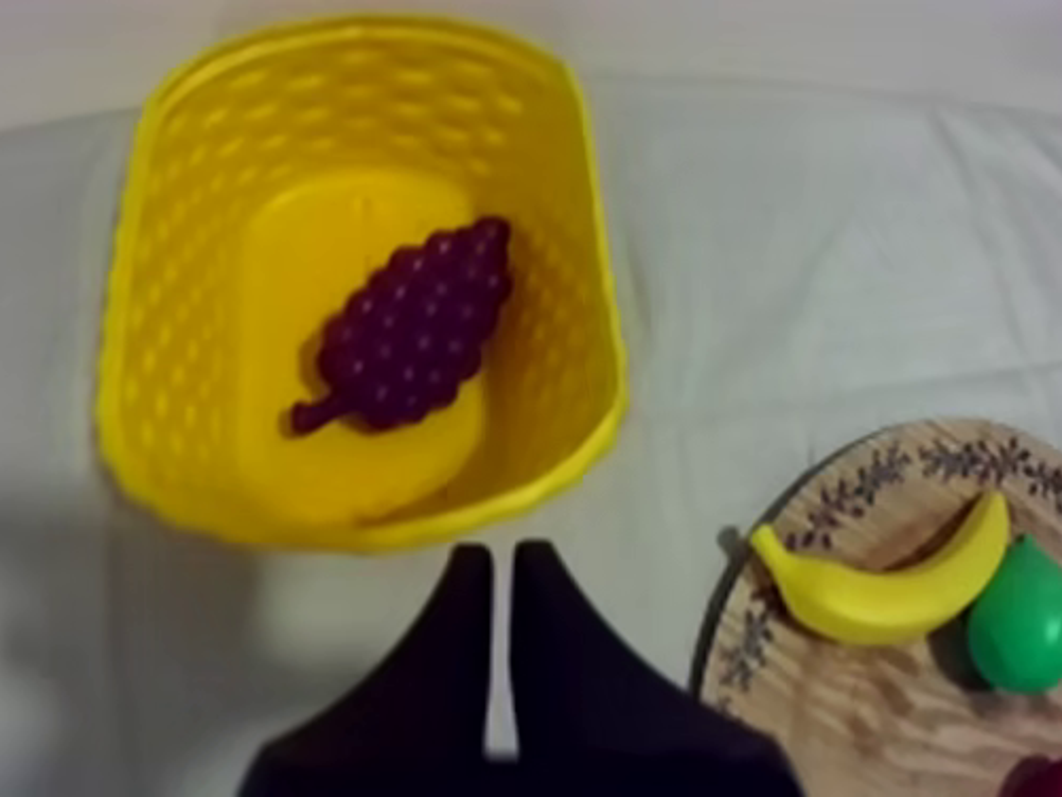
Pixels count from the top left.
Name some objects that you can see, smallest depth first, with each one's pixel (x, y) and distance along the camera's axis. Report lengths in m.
yellow toy banana: [838, 600]; 0.340 m
dark red toy fruit: [399, 350]; 0.366 m
yellow plastic basket: [270, 174]; 0.413 m

